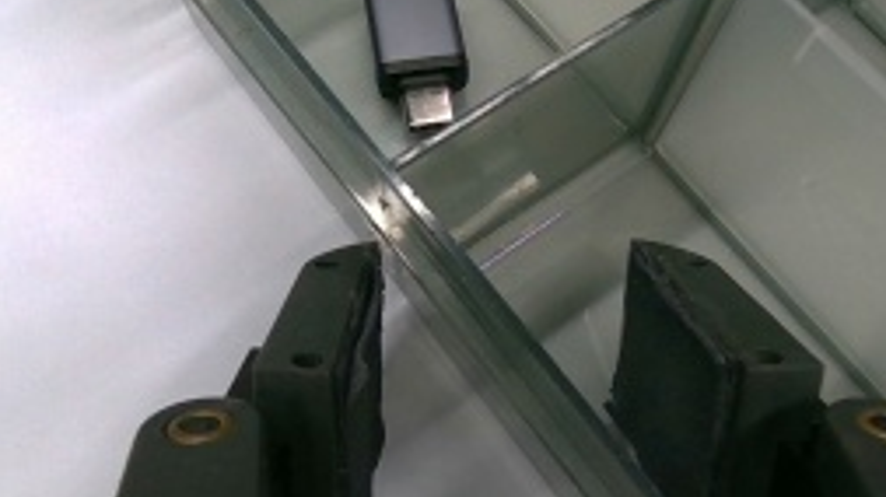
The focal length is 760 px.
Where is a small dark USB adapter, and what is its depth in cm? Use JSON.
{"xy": [411, 1], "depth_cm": 12.2}
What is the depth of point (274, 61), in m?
0.08
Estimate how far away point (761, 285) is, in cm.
11.5
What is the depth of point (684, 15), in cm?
8.8
